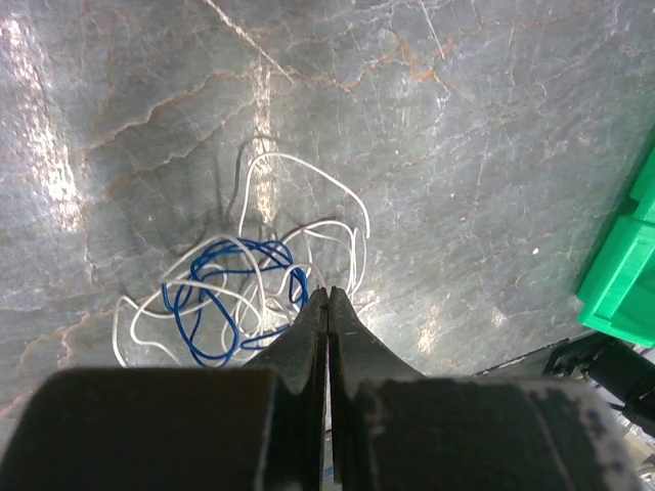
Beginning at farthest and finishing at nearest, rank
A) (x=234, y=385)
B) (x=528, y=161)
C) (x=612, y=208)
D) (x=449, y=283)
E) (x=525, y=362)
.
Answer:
1. (x=525, y=362)
2. (x=612, y=208)
3. (x=449, y=283)
4. (x=528, y=161)
5. (x=234, y=385)

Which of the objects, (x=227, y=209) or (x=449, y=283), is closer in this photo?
(x=227, y=209)

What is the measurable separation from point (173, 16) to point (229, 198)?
0.08 m

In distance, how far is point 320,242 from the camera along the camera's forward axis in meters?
0.25

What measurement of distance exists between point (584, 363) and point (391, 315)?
0.36 meters

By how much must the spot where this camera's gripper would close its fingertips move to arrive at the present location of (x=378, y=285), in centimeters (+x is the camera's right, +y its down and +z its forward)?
(3.4, 0.9, 14.3)

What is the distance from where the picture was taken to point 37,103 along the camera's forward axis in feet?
0.51

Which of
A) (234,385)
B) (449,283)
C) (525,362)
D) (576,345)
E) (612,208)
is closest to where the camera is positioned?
(234,385)

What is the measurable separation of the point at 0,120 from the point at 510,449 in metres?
0.20

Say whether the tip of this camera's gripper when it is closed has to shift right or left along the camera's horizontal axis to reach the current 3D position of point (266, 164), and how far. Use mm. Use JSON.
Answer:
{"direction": "left", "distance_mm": 33}

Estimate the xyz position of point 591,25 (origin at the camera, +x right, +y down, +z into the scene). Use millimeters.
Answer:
(168, -144, 259)

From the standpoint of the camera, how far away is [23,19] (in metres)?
0.14

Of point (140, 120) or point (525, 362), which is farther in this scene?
point (525, 362)

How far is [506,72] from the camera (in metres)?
0.25

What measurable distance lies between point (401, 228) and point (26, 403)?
0.24 metres

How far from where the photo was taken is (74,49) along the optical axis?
0.498 feet

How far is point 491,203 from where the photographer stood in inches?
11.90

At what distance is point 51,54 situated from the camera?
0.15m

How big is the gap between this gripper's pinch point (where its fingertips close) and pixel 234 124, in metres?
0.10

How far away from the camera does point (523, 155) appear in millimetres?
292

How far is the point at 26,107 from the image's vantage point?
0.15 metres

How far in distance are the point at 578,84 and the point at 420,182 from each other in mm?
140

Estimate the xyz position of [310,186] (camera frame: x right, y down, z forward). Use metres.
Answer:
(-0.013, -0.034, 0.227)

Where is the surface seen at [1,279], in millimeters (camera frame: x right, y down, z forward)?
(-151, 15, 180)

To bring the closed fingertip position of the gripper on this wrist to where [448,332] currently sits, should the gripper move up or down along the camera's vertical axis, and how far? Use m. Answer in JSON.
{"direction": "down", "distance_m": 0.060}

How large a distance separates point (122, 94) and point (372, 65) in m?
0.12

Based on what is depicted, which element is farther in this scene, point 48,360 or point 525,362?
point 525,362
